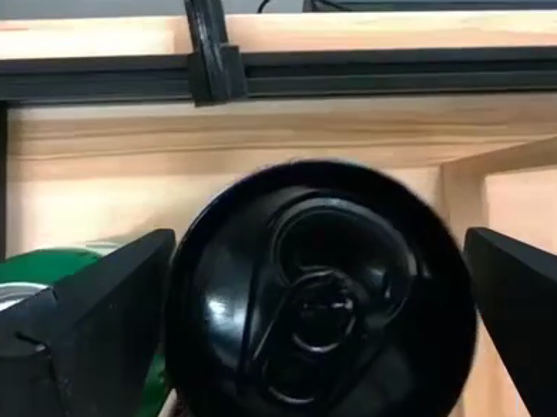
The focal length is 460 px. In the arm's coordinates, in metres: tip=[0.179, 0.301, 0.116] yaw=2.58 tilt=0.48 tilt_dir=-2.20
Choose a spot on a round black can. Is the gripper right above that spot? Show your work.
Round black can: at (319, 295)
Going straight down, the gripper lands at: (324, 250)
Gap right in the picture ≈ -0.002 m
Gap up in the picture ≈ -0.008 m
Picture right, in the arm's axes = (cos(yaw), sin(yaw)) = (cos(2.58), sin(2.58)) = (-0.846, 0.533)
Picture up, in the arm's axes = (-sin(yaw), cos(yaw)) = (-0.533, -0.846)
Move = gap right * picture right + gap up * picture up = -0.002 * (-0.846, 0.533) + (-0.008) * (-0.533, -0.846) = (0.006, 0.006) m
New position = tip + move = (0.179, 0.301) + (0.006, 0.006) = (0.185, 0.307) m
Distance to move = sqrt(0.006^2 + 0.006^2) = 0.008 m
Lined up (within 0.02 m)? 0.008 < 0.02, so yes
